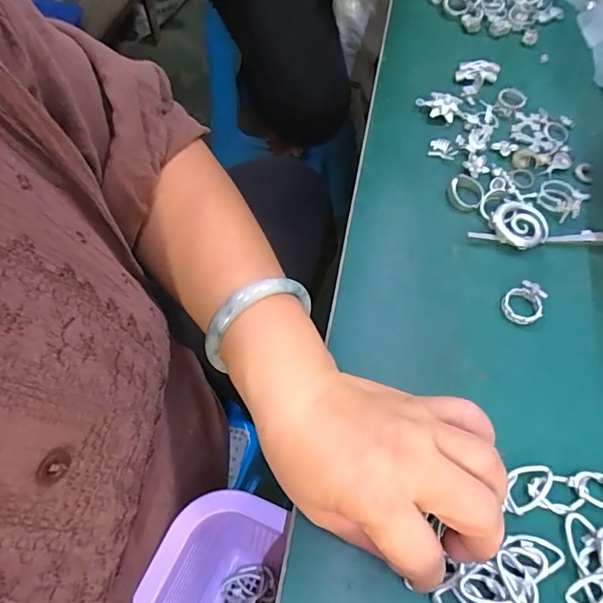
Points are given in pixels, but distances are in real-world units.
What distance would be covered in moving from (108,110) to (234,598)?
0.30 m

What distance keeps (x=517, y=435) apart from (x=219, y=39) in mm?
1027

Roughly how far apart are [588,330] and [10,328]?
322 mm

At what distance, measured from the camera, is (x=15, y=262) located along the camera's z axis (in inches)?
6.50

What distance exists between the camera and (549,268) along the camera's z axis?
321 millimetres

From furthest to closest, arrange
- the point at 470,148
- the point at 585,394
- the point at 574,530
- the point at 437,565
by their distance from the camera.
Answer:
the point at 470,148 → the point at 585,394 → the point at 574,530 → the point at 437,565

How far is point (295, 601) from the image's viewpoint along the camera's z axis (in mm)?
232

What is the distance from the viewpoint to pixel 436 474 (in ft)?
0.65

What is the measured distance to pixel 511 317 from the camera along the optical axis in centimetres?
30.2

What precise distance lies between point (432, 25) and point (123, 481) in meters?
0.48

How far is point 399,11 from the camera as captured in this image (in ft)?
1.55

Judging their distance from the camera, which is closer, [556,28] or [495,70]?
[495,70]

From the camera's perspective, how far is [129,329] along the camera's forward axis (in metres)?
0.22

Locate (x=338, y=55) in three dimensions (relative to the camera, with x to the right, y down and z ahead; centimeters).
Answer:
(6.4, -42.4, 80.5)

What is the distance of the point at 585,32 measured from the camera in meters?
0.39

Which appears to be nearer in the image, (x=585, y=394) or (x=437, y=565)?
(x=437, y=565)

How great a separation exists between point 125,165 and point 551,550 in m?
0.30

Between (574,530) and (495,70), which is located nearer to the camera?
(574,530)

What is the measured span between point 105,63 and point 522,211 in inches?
11.23

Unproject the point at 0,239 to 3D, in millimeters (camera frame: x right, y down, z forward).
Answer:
(-105, -22, 162)

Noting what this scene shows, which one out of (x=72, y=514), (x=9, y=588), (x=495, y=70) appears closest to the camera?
(x=9, y=588)

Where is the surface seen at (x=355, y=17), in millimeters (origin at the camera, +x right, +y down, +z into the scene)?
(86, -457, 749)

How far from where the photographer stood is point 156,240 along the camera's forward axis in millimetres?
278
